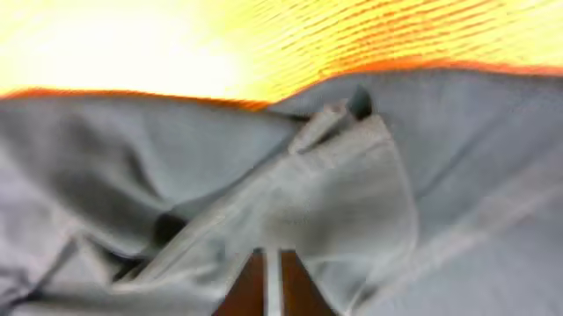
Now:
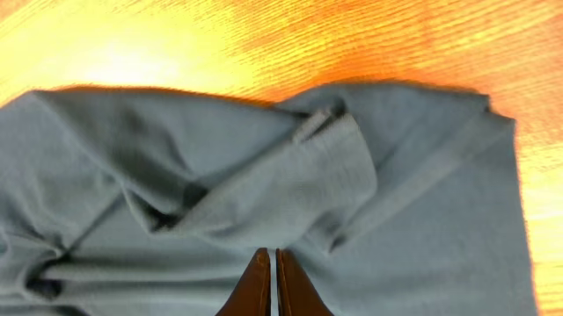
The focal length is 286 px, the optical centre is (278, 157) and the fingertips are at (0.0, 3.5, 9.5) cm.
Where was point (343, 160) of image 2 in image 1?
[366, 184]
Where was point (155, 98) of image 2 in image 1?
[109, 103]
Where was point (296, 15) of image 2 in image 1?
out of view
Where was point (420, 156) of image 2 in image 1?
[492, 179]
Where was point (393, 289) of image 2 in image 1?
out of view
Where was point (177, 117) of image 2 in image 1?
[141, 127]
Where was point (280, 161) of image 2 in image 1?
[271, 180]
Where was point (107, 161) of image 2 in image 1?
[47, 190]
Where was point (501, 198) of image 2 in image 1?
out of view
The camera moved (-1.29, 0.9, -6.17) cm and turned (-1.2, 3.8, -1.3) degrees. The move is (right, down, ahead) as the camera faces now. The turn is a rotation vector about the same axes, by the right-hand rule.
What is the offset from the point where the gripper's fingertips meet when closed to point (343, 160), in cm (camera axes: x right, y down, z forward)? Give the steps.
Match in image 1: (366, 184)
Lens distortion: small
With the camera's turn undone = (366, 184) rotated by (1.2, -3.8, 1.3) degrees = (345, 179)
Shift in y = 179 − 160 = 19 px
Pixels from centre = 179 − 157 = 22 px
Depth = (focal length × move down − pixels from centre × move ahead) / shift = (286 × 0.9 − 22 × (-6.17)) / 19 = (257.4 − (-135.74)) / 19 = 393.14 / 19 = 20.7 cm
Right of the camera = (x − centre x) × depth / focal length = (343 − 278) × 20.7 / 286 = 4.7 cm
Down from the camera = (y − centre y) × depth / focal length = (160 − 157) × 20.7 / 286 = 0.2 cm
From the fingertips = (right, down, depth) − fingertips = (4.7, 0.2, 20.7) − (0.0, 3.5, 9.5) = (4.7, -3.3, 11.2) cm
Between the fingers? no
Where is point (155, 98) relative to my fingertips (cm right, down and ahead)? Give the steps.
Match in image 1: (109, 103)
Lens distortion: small
With the camera's turn undone = (109, 103) rotated by (1.2, -3.8, 1.3) degrees = (83, 90)
Shift in x = 83 − 155 = -72 px
Pixels from centre = 83 − 278 = -195 px
Depth = (focal length × move right − pixels from centre × move ahead) / shift = (286 × (-1.29) − (-195) × (-6.17)) / (-72) = (-368.94 − 1203.15) / (-72) = -1572.09 / (-72) = 21.8 cm
Right of the camera = (x − centre x) × depth / focal length = (155 − 278) × 21.8 / 286 = -9.4 cm
Down from the camera = (y − centre y) × depth / focal length = (98 − 157) × 21.8 / 286 = -4.5 cm
From the fingertips = (right, down, depth) − fingertips = (-9.4, -4.5, 21.8) − (0.0, 3.5, 9.5) = (-9.4, -8.0, 12.3) cm
Between the fingers? no
